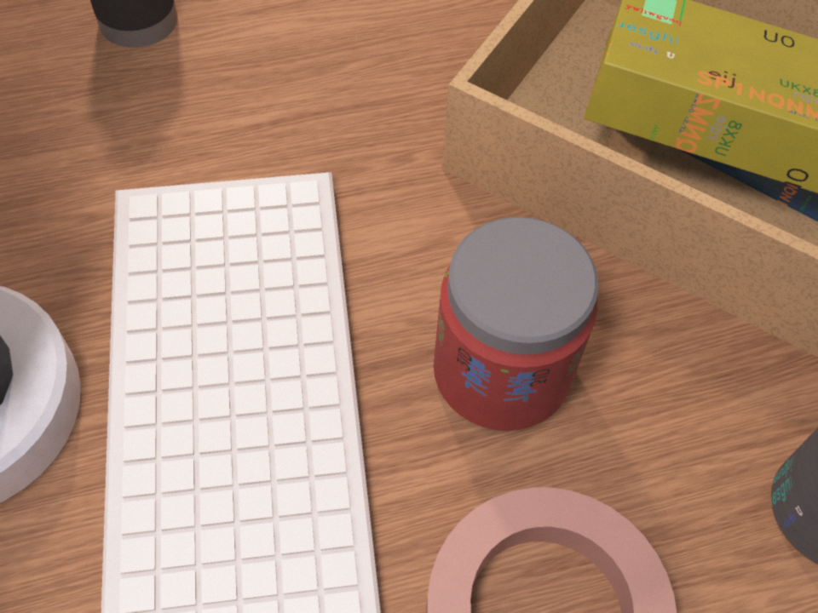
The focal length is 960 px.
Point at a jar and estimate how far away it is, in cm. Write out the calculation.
Position in the image: (514, 322)
Edge pixels: (438, 316), (590, 332)
Size in pixels = sqrt((590 - 438)**2 + (332 - 316)**2) = 153 px
Real size ~ 7.3 cm
Distance from the camera = focal length * real size / size in pixels = 960 * 7.3 / 153 = 45.8 cm
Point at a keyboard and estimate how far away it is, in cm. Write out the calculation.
Position in the image: (233, 406)
Edge pixels: (109, 392), (355, 392)
Size in pixels = 355 - 109 = 246 px
Real size ~ 13.0 cm
Distance from the camera = focal length * real size / size in pixels = 960 * 13.0 / 246 = 50.7 cm
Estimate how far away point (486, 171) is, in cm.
58.6
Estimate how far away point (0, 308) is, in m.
0.51
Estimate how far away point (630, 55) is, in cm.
52.4
